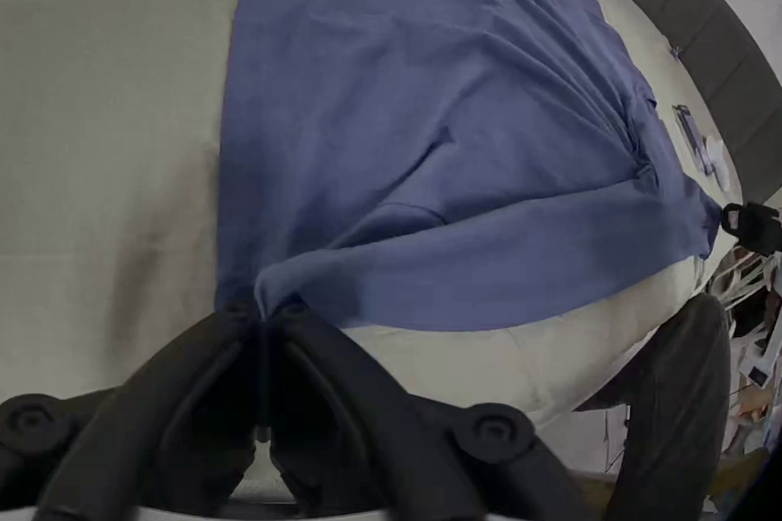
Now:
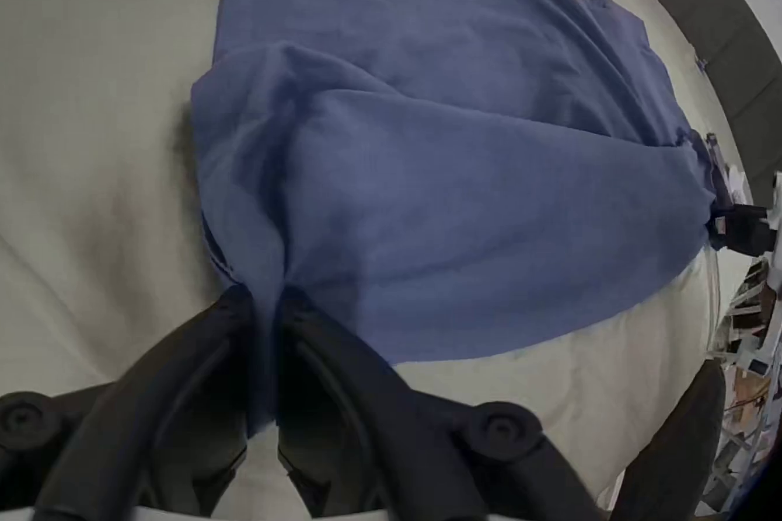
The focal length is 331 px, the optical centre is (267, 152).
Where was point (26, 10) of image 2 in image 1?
out of view
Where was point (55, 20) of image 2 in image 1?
out of view
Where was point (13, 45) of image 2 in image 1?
out of view
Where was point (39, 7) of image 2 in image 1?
out of view
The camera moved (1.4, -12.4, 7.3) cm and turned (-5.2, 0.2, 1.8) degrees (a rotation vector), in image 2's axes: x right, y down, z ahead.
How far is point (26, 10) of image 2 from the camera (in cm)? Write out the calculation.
In image 1: out of view, so can't triangulate
Depth: about 19.2 cm
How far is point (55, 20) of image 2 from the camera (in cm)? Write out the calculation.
In image 1: out of view, so can't triangulate
Depth: about 18.6 cm
